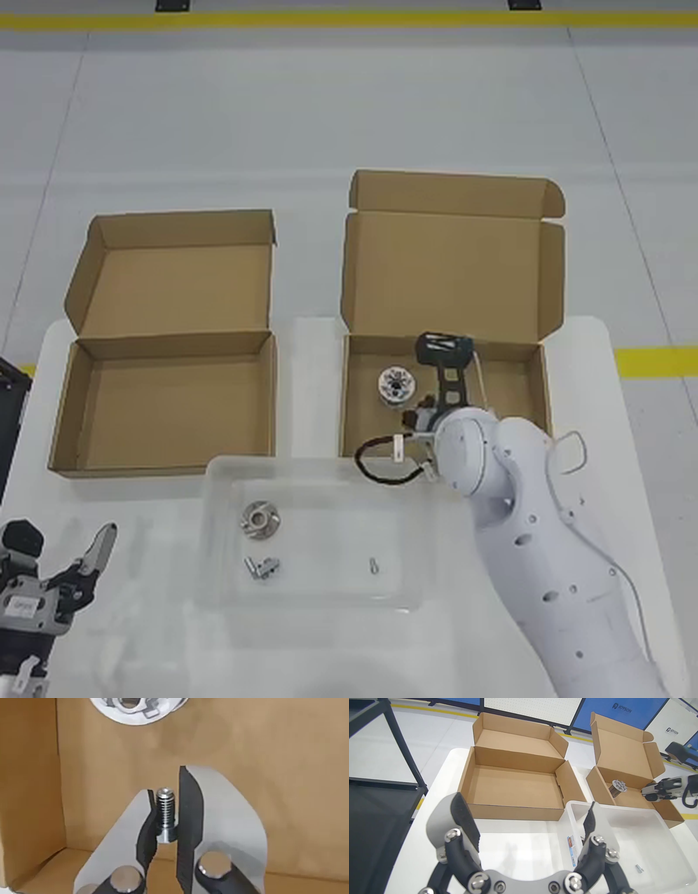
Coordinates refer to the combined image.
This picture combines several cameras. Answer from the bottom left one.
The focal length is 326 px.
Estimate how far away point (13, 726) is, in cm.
18.9
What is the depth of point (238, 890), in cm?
8.2
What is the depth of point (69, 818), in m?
0.250
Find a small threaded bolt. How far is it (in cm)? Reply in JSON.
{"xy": [166, 814], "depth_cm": 11.6}
